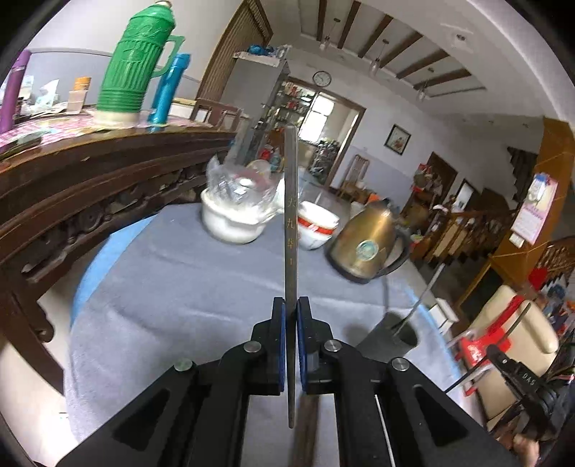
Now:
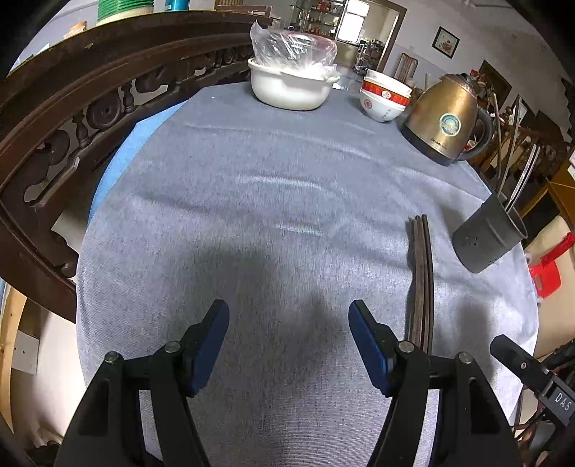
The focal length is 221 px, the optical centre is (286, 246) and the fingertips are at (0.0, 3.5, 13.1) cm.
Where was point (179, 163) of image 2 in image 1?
[143, 286]
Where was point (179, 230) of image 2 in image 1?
[143, 342]
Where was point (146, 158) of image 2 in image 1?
[119, 274]
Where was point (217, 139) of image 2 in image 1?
[171, 268]
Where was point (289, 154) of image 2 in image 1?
[223, 291]
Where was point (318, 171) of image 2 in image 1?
[243, 308]
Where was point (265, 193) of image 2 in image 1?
[201, 324]
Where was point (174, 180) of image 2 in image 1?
[139, 301]
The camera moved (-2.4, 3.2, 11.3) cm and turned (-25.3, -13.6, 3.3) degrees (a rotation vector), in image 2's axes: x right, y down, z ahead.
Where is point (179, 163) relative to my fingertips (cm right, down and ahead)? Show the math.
Same point in image 1: (143, 286)
Lens distortion: too large to triangulate
Depth by eye ≈ 22.8 cm
Right of the camera ≈ -12.8 cm
Down from the camera ≈ -9.8 cm
Offset = (right, down, depth) - fingertips = (-12.8, -9.8, 22.8) - (0.0, 3.5, 13.1) = (-12.8, -13.3, 9.7) cm
Between the fingers? no
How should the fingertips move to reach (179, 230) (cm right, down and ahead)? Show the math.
Same point in image 1: (143, 342)
Lens distortion: too large to triangulate
Depth by eye ≈ 18.3 cm
Right of the camera ≈ -9.7 cm
Down from the camera ≈ -1.5 cm
Offset = (right, down, depth) - fingertips = (-9.7, -1.5, 18.3) - (0.0, 3.5, 13.1) = (-9.7, -5.0, 5.2) cm
Between the fingers? no
